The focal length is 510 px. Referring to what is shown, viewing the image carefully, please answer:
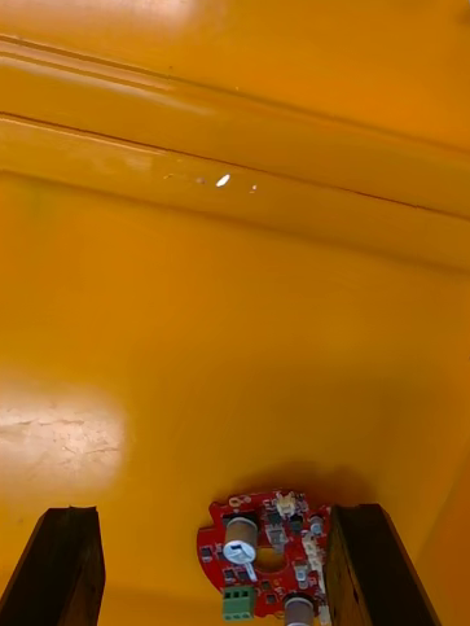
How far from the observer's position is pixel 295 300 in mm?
226

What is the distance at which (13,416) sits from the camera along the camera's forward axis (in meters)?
0.243

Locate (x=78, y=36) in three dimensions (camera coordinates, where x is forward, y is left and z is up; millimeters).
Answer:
(181, 58, 103)

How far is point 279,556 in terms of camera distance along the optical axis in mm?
277

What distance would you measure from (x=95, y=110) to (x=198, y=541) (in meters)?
0.225

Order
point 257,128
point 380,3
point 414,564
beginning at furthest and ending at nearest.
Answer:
point 414,564 > point 380,3 > point 257,128

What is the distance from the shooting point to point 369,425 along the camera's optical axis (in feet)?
0.833

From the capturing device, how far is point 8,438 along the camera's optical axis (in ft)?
0.815

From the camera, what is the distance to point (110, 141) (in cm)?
13.6

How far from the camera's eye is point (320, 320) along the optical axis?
0.756 feet

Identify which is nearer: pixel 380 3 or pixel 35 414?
pixel 380 3

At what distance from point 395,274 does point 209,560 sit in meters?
0.180

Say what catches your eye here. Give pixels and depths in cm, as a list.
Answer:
- yellow bin (232, 306): 22.6 cm

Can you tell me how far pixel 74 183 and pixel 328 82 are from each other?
11.0 cm

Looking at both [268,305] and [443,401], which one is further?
[443,401]

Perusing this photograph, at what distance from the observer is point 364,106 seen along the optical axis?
0.197 meters

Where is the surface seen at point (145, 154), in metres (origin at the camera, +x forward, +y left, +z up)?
(0.138, 0.025, 0.044)

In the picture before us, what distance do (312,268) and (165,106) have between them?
108 millimetres
